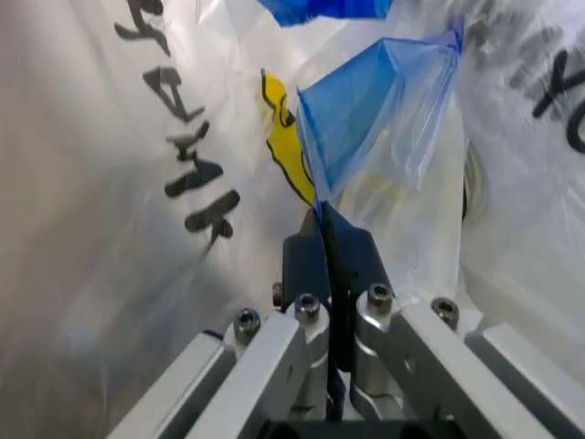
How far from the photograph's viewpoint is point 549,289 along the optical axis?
0.681 feet

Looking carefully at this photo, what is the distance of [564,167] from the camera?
188 millimetres

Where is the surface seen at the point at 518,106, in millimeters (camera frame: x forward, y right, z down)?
(191, 149, -56)

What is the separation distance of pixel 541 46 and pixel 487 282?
0.12 meters

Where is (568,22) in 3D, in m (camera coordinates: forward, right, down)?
(0.174, 0.164, -0.088)

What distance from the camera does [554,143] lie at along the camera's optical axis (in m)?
0.19

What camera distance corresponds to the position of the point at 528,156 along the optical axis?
194 millimetres

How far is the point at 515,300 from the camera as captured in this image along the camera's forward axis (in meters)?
0.22

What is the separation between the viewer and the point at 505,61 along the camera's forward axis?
0.19 meters

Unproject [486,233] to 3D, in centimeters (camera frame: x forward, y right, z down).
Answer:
(21.6, 14.4, 0.7)

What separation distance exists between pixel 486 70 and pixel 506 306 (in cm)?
13.1

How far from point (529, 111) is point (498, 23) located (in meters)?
0.05

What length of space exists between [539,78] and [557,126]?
2.5 centimetres

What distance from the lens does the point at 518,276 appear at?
214 millimetres

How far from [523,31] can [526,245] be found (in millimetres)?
106

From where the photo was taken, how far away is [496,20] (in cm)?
18.9

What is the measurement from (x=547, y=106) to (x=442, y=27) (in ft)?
0.25

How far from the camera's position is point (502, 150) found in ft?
0.66
